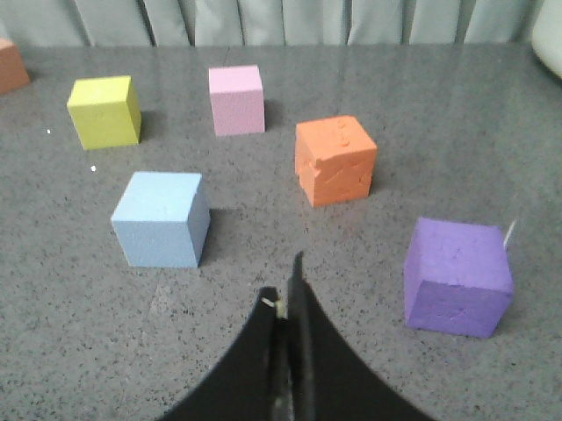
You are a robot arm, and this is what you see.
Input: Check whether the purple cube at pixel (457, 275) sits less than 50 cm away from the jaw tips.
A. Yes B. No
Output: A. Yes
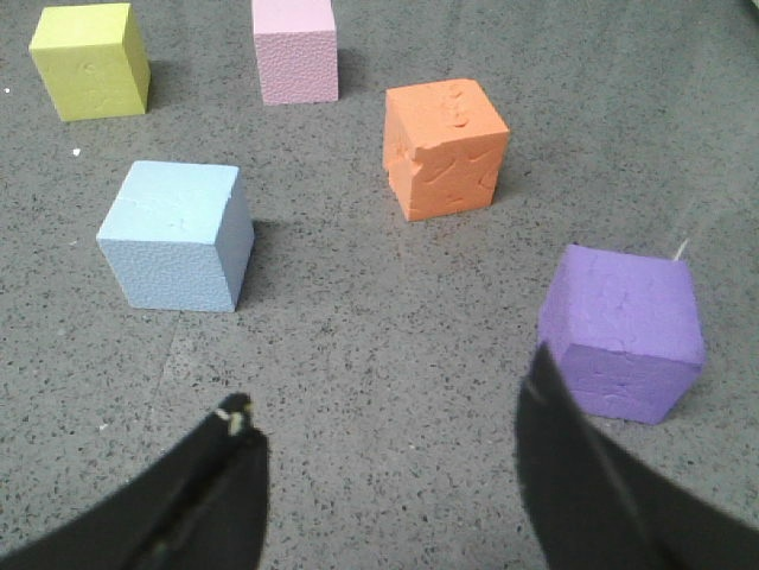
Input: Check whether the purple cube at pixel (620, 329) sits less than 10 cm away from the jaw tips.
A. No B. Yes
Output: A. No
